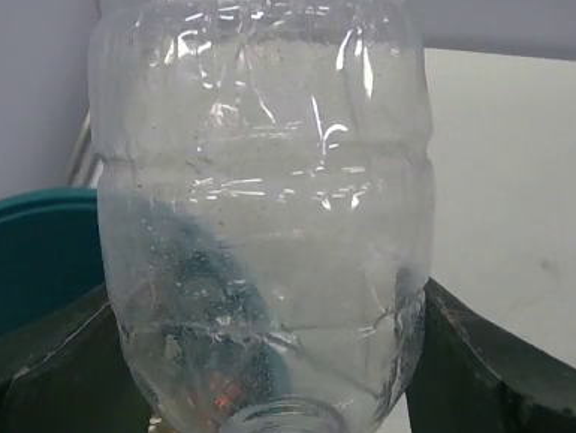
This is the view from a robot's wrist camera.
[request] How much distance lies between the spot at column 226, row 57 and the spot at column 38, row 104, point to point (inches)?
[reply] approx. 21.7in
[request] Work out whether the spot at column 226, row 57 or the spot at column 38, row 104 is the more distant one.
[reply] the spot at column 38, row 104
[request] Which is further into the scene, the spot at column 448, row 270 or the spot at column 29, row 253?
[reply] the spot at column 448, row 270
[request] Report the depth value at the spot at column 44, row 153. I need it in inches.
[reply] approx. 25.7in
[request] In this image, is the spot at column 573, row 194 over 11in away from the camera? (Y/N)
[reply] Y
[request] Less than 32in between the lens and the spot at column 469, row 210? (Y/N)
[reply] Y
